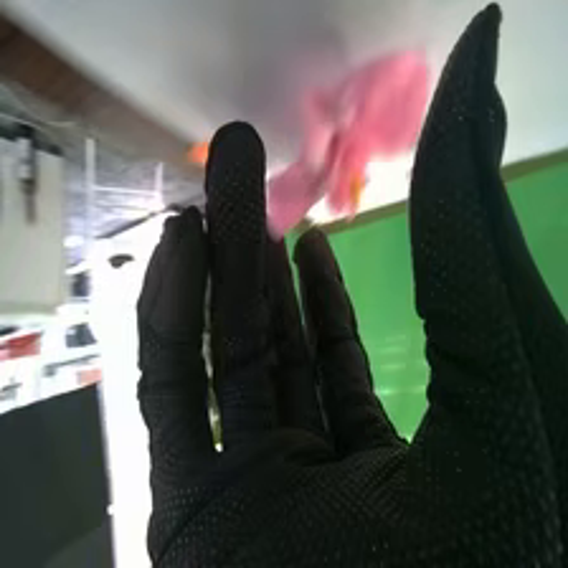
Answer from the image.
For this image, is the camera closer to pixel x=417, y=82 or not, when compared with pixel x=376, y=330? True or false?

true

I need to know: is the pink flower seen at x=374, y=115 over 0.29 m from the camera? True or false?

false

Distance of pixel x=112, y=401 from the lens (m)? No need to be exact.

approx. 2.6 m

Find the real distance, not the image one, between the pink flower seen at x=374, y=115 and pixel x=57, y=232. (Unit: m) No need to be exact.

approx. 2.1 m

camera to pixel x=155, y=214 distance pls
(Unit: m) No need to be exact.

approx. 2.6 m

